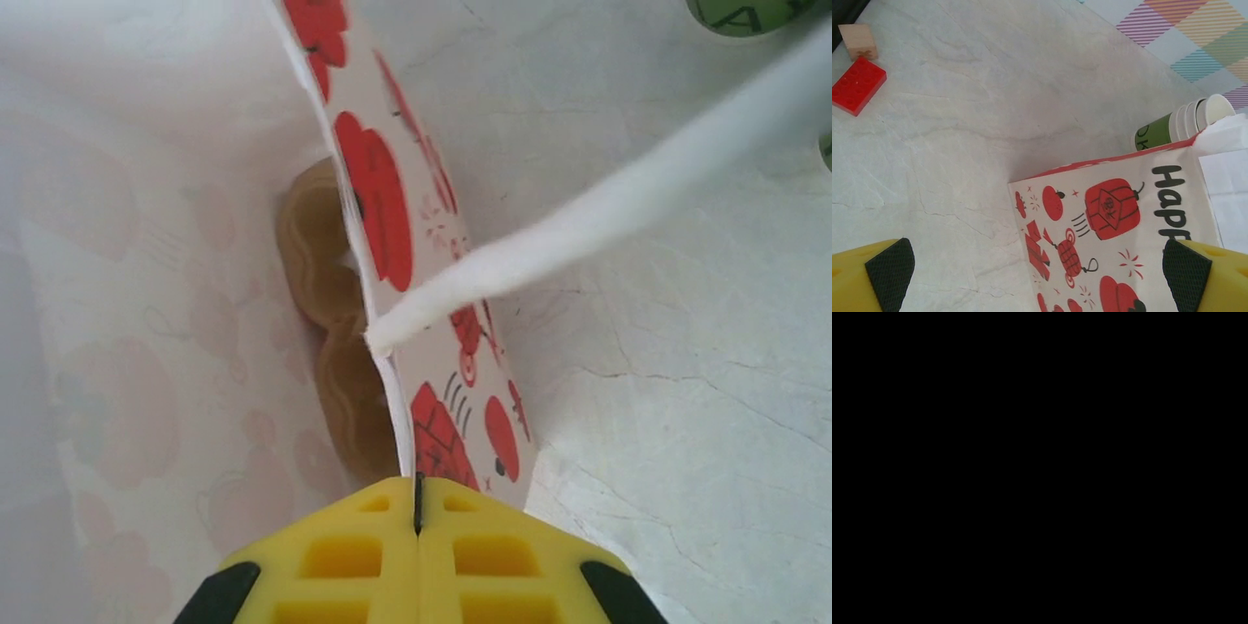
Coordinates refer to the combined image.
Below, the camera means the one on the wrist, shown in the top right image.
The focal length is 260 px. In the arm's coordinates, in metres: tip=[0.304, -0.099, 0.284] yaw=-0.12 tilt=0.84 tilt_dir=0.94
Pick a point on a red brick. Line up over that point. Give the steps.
Red brick: at (857, 85)
Going straight down, the gripper lands at: (936, 233)
Offset right in the image: about -0.104 m
Offset up in the image: about 0.168 m
Image right, in the arm's axes = (cos(yaw), sin(yaw)) = (cos(-0.12), sin(-0.12)) = (0.993, -0.120)
Image up, in the arm's axes = (-sin(yaw), cos(yaw)) = (0.120, 0.993)
Move = offset right * image right + offset up * image up = -0.104 * (0.993, -0.120) + 0.168 * (0.120, 0.993) = (-0.083, 0.179) m
New position = tip + move = (0.304, -0.099) + (-0.083, 0.179) = (0.221, 0.080) m
Distance to move = sqrt((-0.083)^2 + 0.179^2) = 0.197 m
Lined up already (within 0.02 m)? 0.197 >= 0.02, so no
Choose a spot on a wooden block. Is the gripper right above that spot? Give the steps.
Wooden block: at (858, 40)
Going straight down, the gripper lands at: (936, 233)
Offset right in the image: about -0.109 m
Offset up in the image: about 0.219 m
Image right, in the arm's axes = (cos(yaw), sin(yaw)) = (cos(-0.12), sin(-0.12)) = (0.993, -0.120)
Image up, in the arm's axes = (-sin(yaw), cos(yaw)) = (0.120, 0.993)
Move = offset right * image right + offset up * image up = -0.109 * (0.993, -0.120) + 0.219 * (0.120, 0.993) = (-0.082, 0.231) m
New position = tip + move = (0.304, -0.099) + (-0.082, 0.231) = (0.222, 0.132) m
Distance to move = sqrt((-0.082)^2 + 0.231^2) = 0.245 m
Lined up (within 0.02 m)? 0.245 >= 0.02, so no
